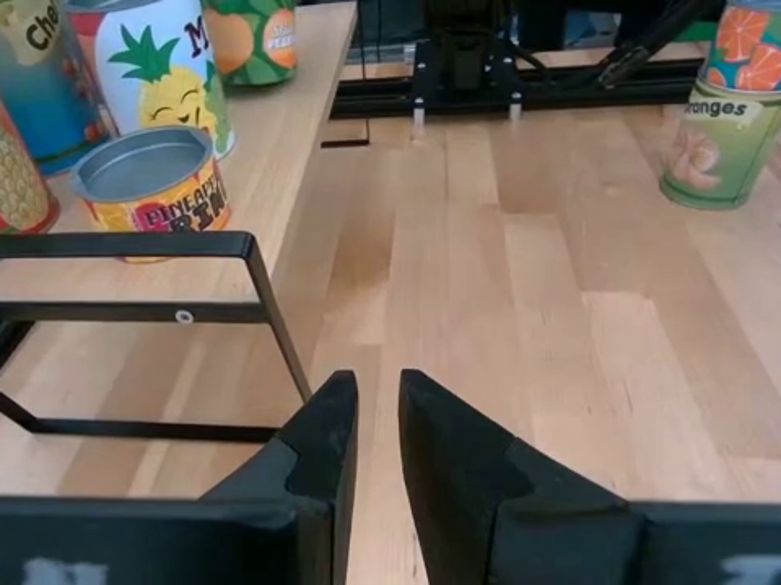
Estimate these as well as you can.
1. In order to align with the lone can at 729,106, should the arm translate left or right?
Right, no doubt.
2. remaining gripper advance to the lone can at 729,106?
314 millimetres forward.
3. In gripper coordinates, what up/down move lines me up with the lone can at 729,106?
Go 57 millimetres up.
